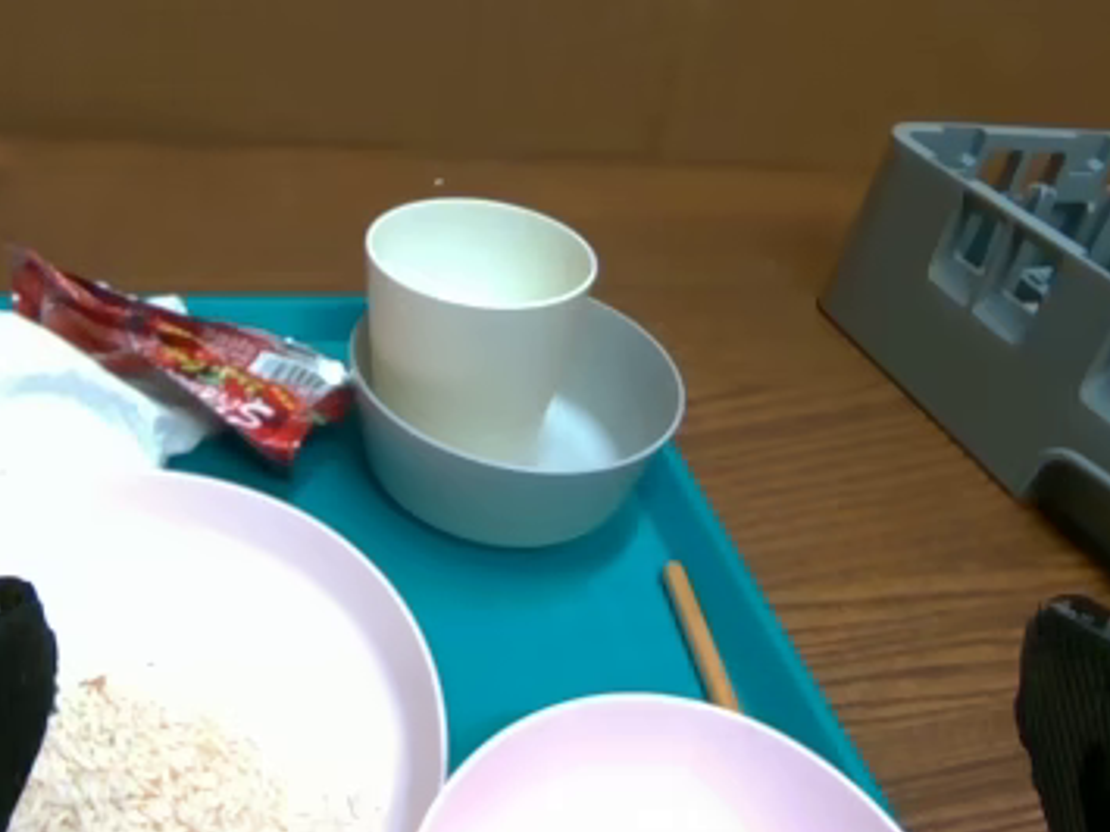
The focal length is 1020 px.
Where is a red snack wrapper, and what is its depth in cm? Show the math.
Location: (270, 386)
Edges: (14, 267), (324, 422)
Apparent span = √((324 − 14)² + (422 − 267)²) = 347 px
True span ≈ 12.7 cm
Depth = focal length × true span ÷ apparent span = 1020 × 12.7 ÷ 347 = 37.3 cm
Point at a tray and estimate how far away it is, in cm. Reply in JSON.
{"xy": [548, 620], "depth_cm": 32.0}
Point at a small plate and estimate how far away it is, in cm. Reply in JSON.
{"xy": [214, 598], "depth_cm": 28.7}
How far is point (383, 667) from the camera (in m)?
0.27
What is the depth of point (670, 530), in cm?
36.0
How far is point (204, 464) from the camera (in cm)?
34.8
